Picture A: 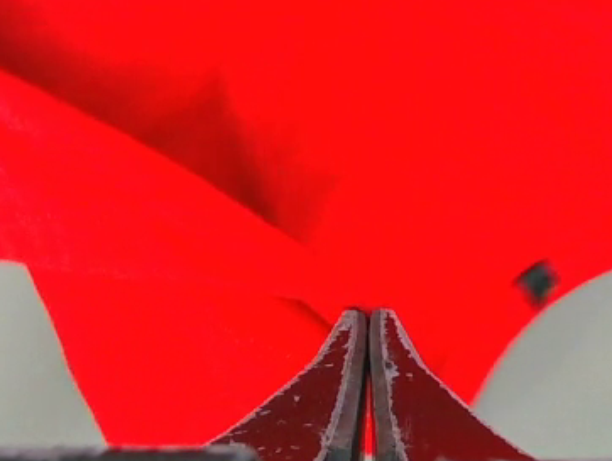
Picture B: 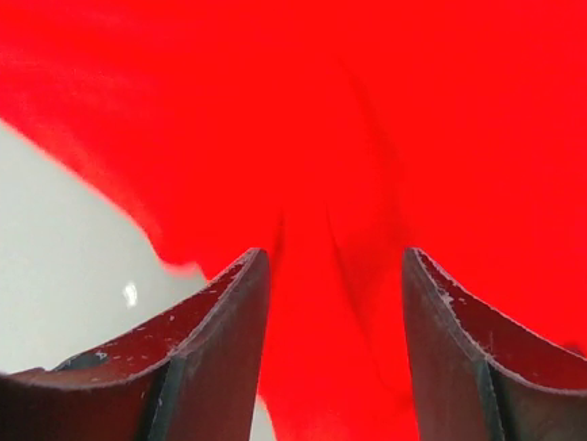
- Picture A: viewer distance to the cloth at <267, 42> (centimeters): 26.9
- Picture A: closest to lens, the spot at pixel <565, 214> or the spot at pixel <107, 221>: spot at pixel <107, 221>
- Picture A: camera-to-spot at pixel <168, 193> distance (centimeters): 25.0
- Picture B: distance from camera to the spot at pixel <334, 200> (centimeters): 20.7
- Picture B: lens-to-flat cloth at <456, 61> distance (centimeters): 18.7
